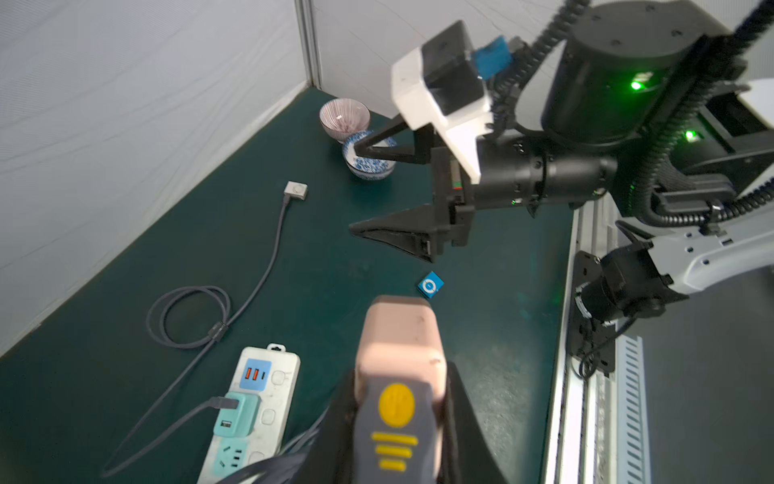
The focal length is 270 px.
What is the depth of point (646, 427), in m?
0.39
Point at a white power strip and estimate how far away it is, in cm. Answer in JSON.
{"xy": [267, 368], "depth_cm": 36.8}
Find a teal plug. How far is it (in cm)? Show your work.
Pixel: (235, 420)
Edges: (219, 410), (254, 420)
Size in pixels = sqrt((254 - 219)**2 + (420 - 410)**2) = 36 px
Actual size ~ 4.2 cm
Depth = focal length * actual size / size in pixels = 270 * 4.2 / 36 = 31.5 cm
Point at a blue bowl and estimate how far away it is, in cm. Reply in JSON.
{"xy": [369, 168], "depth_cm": 58.1}
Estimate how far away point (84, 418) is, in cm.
35.3
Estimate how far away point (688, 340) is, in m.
0.46
